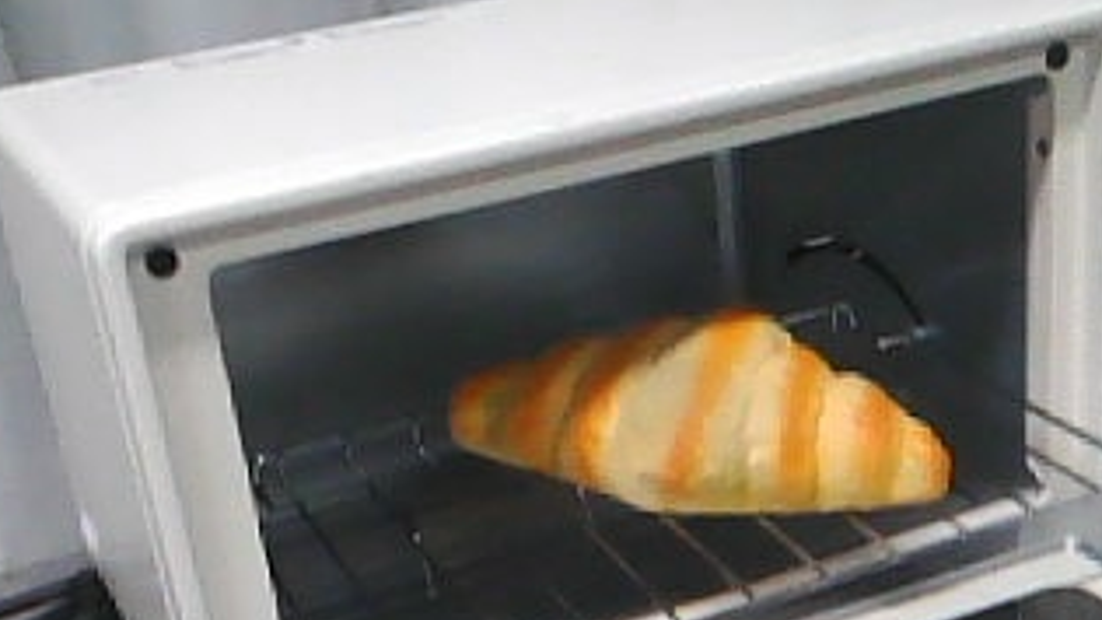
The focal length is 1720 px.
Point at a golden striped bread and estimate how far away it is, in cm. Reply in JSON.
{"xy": [683, 411], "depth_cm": 48.3}
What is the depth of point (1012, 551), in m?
0.53
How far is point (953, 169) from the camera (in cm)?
56.5
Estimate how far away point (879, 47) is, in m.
0.46
